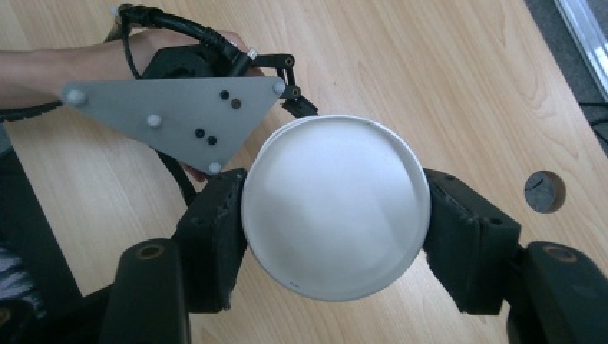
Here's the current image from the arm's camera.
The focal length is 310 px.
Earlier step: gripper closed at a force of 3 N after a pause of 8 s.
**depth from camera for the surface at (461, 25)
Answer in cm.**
36.0 cm.

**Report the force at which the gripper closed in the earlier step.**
3 N

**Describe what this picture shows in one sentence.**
A round white object is held between two black gripper jaws above a light wood table, while a person's hand holds a device with a grey triangular plate nearby.

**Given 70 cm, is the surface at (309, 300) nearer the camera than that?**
Yes.

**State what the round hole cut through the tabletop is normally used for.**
Passing cables through the desk

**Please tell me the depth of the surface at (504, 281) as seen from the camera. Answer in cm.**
7.2 cm.

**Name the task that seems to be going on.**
Gripping a round white object

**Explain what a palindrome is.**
A palindrome is a word or phrase that reads the same forwards and backwards.

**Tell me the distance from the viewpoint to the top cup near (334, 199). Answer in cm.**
9.0 cm.

